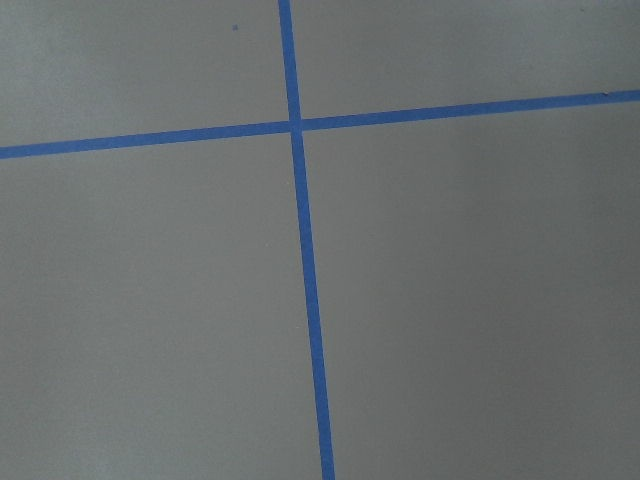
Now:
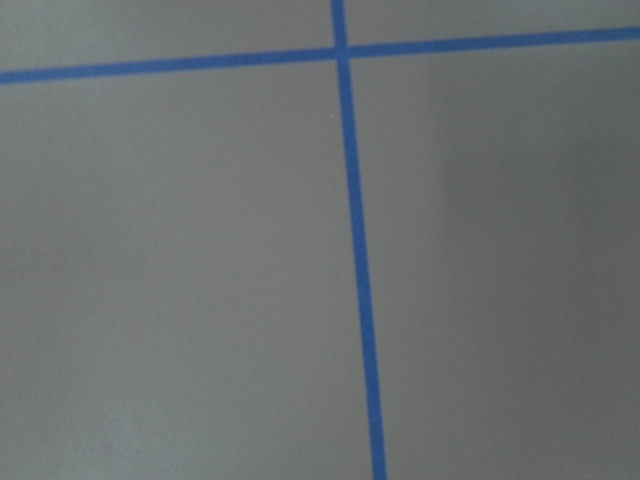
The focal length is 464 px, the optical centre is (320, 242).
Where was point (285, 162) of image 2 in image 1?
[246, 224]
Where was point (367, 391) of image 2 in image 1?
[323, 431]
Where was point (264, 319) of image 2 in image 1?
[229, 367]
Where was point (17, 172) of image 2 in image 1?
[6, 238]
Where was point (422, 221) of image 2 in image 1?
[370, 275]
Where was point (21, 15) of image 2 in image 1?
[9, 97]
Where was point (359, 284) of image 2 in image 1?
[314, 333]
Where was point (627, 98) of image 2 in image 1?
[552, 160]
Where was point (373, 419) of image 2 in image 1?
[329, 456]
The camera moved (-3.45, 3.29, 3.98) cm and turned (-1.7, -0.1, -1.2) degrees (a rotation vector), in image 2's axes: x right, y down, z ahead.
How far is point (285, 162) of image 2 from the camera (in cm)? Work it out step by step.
Match in image 1: (246, 224)
Lens distortion: small
With the camera's turn undone = (246, 224) rotated by (1.7, 0.1, 1.2) degrees = (247, 209)
Shift in y = 209 - 162 = 47 px
Pixels from centre = 209 - 242 = -33 px
Depth = (focal length × move down - pixels from centre × move ahead) / shift = (464 × 3.29 - (-33) × 3.98) / 47 = (1526.56 - (-131.34)) / 47 = 1657.9 / 47 = 35.3 cm
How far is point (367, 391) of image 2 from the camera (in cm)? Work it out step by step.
Match in image 1: (323, 431)
Lens distortion: small
With the camera's turn undone = (323, 431) rotated by (1.7, 0.1, 1.2) degrees = (320, 415)
Shift in x = 320 - 367 = -47 px
Pixels from centre = 320 - 320 = 0 px
Depth = (focal length × move right - pixels from centre × move ahead) / shift = (464 × (-3.45) - 0 × 3.98) / (-47) = (-1600.8 - 0) / (-47) = -1600.8 / (-47) = 34.1 cm
